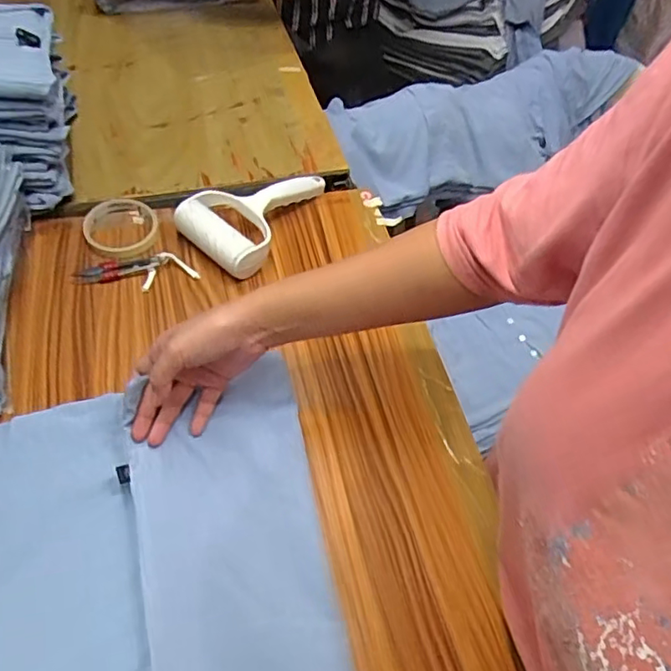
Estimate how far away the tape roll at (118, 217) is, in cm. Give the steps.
Endpoints: (81, 229), (159, 229)
Physical size ≈ 8.9 cm
Apparent size = 159 − 81 = 78 px
Focal length ≈ 570 px
Distance from the camera = focal length × physical size / apparent size = 570 × 8.9 / 78 = 65.0 cm
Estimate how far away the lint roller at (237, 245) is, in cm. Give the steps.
Endpoints: (317, 175), (233, 277)
Physical size ≈ 15.6 cm
Apparent size = √((317 − 233)² + (277 − 175)²) = 132 px
Distance from the camera = focal length × physical size / apparent size = 570 × 15.6 / 132 = 67.4 cm
